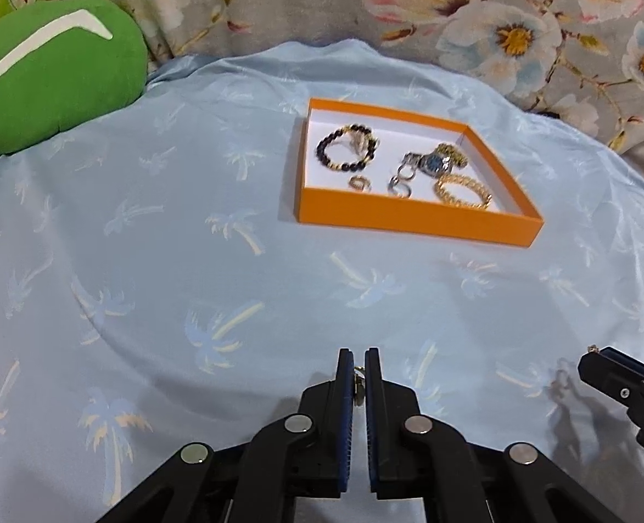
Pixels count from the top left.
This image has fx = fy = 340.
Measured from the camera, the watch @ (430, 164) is 0.325 m away.
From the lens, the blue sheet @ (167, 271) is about 0.199 m away.
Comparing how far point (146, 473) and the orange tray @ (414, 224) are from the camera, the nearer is point (146, 473).
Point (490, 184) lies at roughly 0.331 m from the camera.
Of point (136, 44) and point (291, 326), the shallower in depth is point (291, 326).
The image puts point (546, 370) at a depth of 0.173 m.
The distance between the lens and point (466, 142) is 0.385 m.
